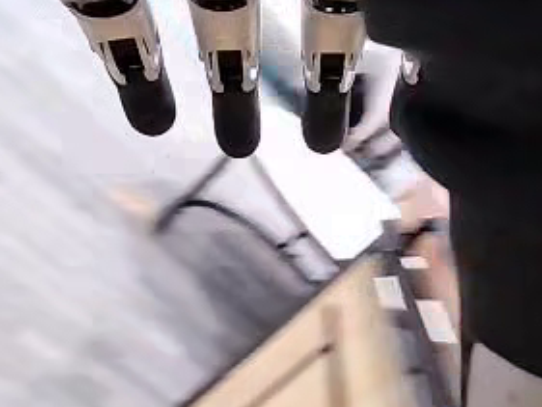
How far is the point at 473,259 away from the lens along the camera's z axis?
0.250ft

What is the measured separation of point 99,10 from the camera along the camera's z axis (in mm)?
139

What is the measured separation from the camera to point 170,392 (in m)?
1.172

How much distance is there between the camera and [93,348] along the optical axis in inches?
44.01

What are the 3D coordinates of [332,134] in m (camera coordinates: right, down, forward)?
(0.020, -0.022, 0.190)

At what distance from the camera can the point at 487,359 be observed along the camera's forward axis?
8.2cm

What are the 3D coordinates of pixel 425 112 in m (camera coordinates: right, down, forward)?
(0.018, -0.010, 0.070)

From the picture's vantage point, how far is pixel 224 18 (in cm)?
15.2

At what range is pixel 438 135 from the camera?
6.9cm

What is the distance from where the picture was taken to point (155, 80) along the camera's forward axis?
0.166 metres

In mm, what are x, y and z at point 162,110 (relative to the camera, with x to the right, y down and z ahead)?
(-32, -27, 179)

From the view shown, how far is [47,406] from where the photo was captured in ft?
3.084
